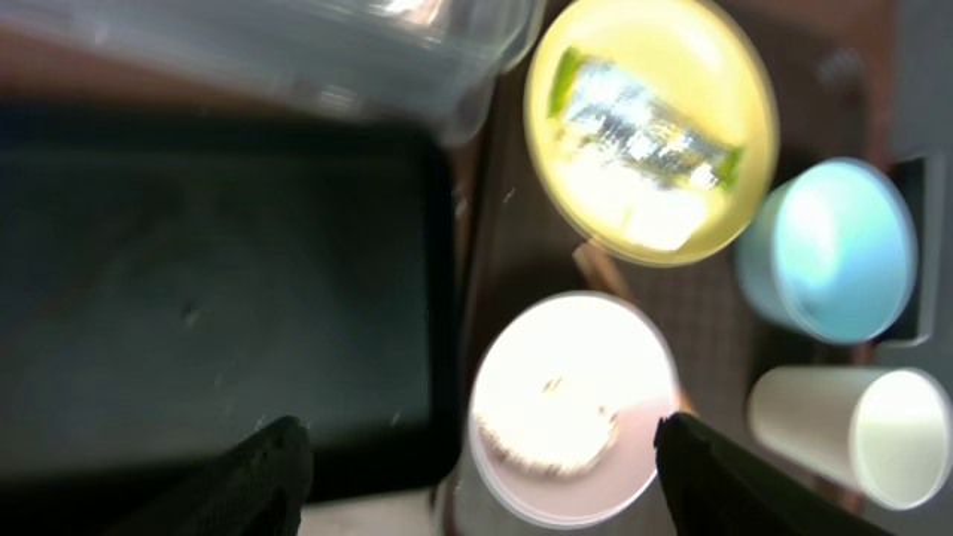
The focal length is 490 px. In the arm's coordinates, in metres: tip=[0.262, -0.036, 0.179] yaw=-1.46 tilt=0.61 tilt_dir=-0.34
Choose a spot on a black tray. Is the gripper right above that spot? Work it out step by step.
Black tray: pixel (227, 252)
Going straight down, the gripper lands at: (380, 353)
Error right in the image ≈ -0.082 m
Error up in the image ≈ 0.054 m
Image right, in the arm's axes = (cos(yaw), sin(yaw)) = (cos(-1.46), sin(-1.46)) = (0.111, -0.994)
Image up, in the arm's axes = (-sin(yaw), cos(yaw)) = (0.994, 0.111)
Move = error right × image right + error up × image up = -0.082 × (0.111, -0.994) + 0.054 × (0.994, 0.111) = (0.045, 0.088) m
New position = tip + move = (0.262, -0.036) + (0.045, 0.088) = (0.307, 0.052) m
Distance to move = √(0.045² + 0.088²) = 0.099 m
Lined up (within 0.02 m)? 0.099 ≥ 0.02, so no
